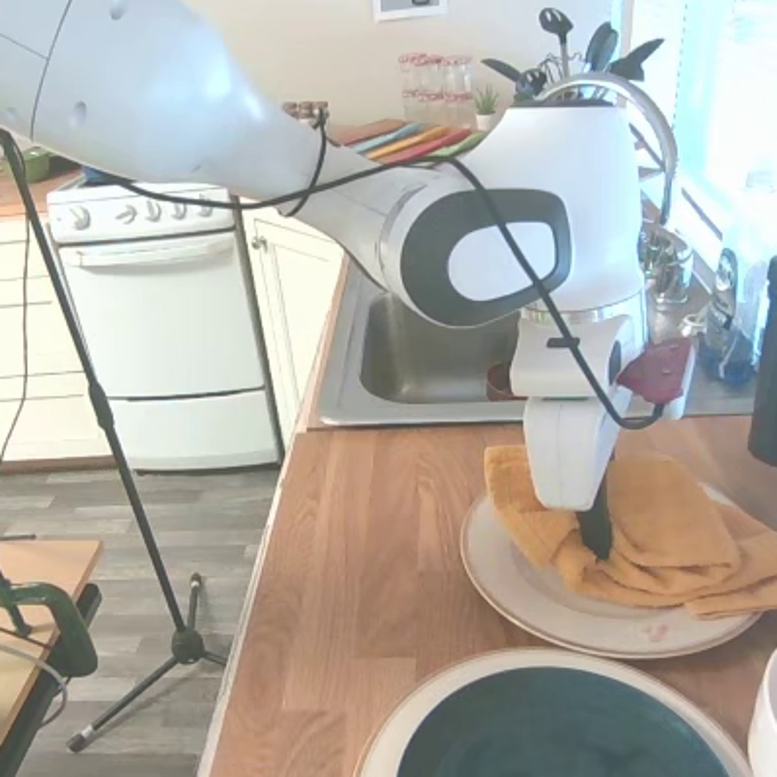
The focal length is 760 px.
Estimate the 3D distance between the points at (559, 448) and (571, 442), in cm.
0.9
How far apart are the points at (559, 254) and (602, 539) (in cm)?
25.8
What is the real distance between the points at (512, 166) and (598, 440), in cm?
19.6
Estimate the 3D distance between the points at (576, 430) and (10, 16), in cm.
38.8
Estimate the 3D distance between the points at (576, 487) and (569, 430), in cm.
4.0
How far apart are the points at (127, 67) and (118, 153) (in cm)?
4.5
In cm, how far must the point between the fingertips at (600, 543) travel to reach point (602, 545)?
1.4
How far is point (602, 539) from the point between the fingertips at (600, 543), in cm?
1.9
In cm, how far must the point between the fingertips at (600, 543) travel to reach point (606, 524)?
3.7
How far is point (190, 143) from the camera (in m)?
0.423
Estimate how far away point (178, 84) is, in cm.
39.4
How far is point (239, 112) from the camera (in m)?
0.466
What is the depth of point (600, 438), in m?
0.538
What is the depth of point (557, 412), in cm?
49.9
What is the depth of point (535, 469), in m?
0.513
